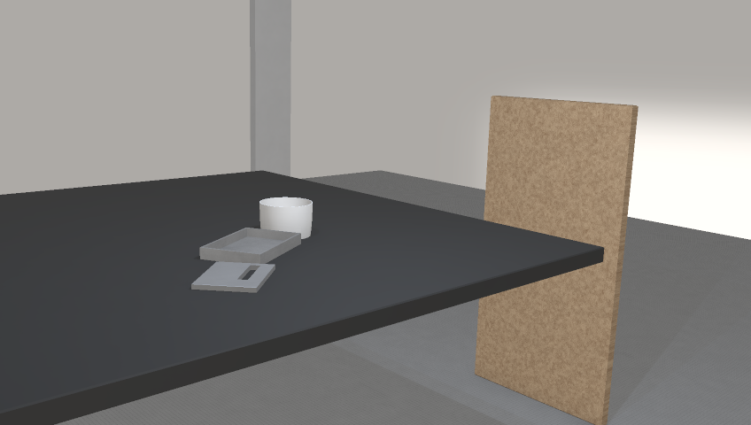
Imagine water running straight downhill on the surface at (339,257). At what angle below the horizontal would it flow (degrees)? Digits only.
0
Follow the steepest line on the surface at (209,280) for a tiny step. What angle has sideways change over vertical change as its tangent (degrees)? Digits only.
90
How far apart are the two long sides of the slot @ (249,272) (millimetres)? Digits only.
16
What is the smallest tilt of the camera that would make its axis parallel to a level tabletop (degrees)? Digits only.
12
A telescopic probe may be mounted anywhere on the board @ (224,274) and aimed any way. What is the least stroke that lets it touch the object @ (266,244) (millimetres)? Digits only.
11
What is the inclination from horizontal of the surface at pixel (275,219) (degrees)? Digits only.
88
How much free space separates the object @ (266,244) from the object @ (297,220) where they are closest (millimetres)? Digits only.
6
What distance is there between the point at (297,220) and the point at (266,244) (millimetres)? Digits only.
82
